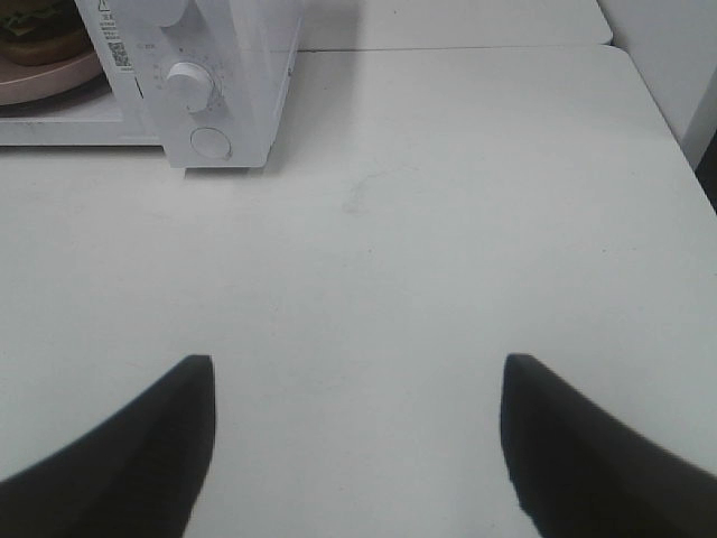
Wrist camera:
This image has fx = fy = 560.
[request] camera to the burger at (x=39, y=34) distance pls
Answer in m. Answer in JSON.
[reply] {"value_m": 0.578}
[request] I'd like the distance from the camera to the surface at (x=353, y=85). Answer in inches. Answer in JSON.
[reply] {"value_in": 25.4}
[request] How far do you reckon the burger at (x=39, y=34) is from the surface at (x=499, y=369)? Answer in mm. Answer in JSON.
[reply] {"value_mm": 554}
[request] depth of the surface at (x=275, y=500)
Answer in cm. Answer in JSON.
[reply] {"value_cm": 34.4}
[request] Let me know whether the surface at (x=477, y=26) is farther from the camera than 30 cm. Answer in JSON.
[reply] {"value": true}
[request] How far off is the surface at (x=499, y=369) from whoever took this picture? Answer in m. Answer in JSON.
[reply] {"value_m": 0.394}
